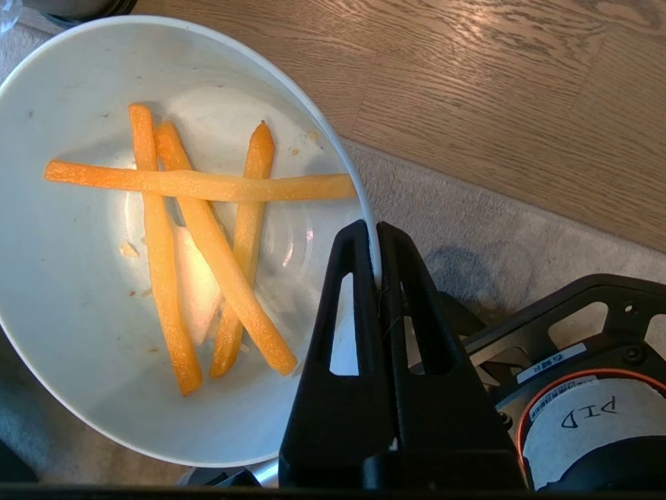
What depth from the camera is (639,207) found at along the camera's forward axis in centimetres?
69.7

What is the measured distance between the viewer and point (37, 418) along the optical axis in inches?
41.04

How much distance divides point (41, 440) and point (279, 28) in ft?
3.491

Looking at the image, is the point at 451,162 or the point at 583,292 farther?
the point at 451,162

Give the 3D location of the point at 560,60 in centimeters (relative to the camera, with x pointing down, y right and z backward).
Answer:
(-28.1, 33.8, -65.9)

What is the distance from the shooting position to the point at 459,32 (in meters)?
0.671

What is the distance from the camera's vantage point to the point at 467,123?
0.708 metres

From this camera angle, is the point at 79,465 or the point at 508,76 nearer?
the point at 508,76

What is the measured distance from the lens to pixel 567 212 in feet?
2.355

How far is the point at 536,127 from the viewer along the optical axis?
0.691m

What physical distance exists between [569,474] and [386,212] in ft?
1.996

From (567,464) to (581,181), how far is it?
61.8cm

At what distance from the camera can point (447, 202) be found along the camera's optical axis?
2.486ft

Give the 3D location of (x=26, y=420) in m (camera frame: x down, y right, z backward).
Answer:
(0.400, -0.719, -1.049)

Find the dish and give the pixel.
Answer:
(64, 291)

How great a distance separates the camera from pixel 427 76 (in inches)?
27.46

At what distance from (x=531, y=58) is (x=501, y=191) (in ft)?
0.664

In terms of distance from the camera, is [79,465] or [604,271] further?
[79,465]
